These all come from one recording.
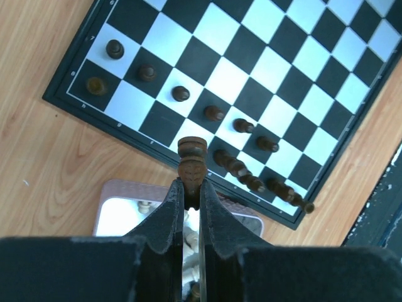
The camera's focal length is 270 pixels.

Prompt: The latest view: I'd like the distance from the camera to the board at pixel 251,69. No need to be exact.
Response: about 28 centimeters

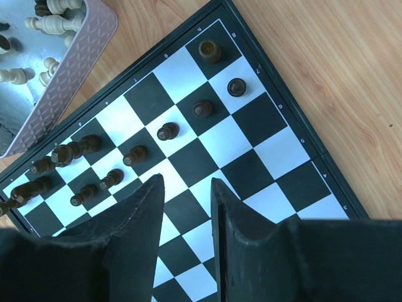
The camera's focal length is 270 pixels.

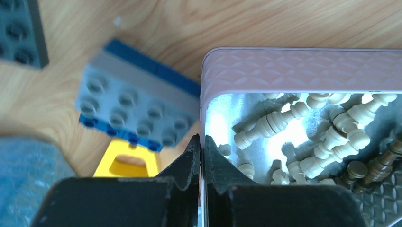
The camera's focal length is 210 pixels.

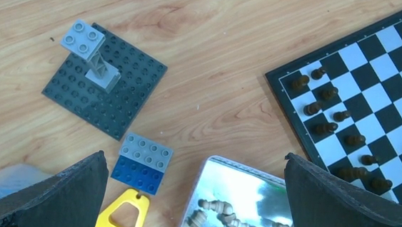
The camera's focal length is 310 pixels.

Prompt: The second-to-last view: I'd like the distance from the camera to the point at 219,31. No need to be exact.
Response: about 12 centimeters

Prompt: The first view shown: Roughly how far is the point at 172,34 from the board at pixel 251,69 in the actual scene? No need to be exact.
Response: about 9 centimeters

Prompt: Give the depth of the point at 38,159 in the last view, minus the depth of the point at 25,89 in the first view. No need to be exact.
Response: 17 centimeters

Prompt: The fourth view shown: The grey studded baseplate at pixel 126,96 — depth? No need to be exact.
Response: about 44 centimeters

